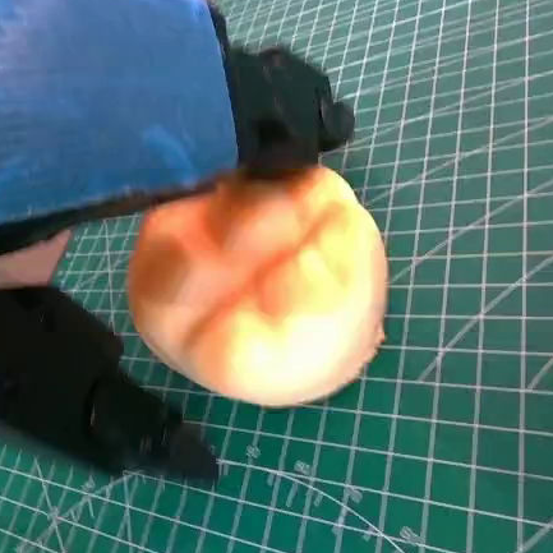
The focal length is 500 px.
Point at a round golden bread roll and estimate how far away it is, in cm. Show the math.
Position in the image: (262, 291)
Edge pixels: (131, 311), (387, 273)
Size in the image = sqrt((387 - 131)^2 + (311 - 273)^2) = 259 px
Real size: about 7.1 cm
Distance from the camera = focal length * real size / size in the image = 500 * 7.1 / 259 = 13.7 cm
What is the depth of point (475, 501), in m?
0.112
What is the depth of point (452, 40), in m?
0.186
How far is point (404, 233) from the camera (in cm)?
15.5
